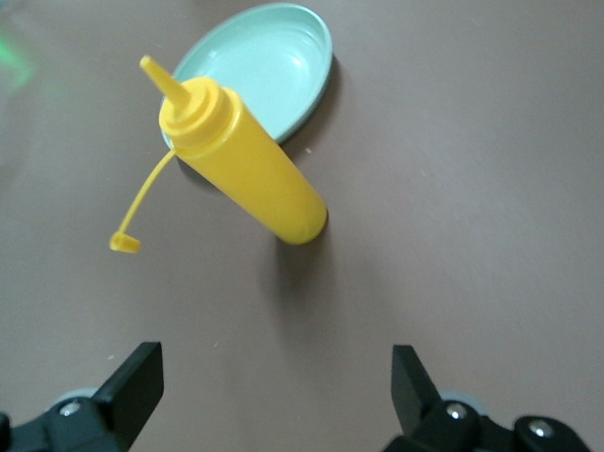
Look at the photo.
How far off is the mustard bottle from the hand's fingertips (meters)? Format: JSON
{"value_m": 0.11}
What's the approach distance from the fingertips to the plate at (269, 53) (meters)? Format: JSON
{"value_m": 0.28}
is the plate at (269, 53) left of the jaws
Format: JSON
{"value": true}
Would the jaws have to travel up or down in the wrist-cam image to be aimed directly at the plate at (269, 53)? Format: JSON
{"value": "up"}
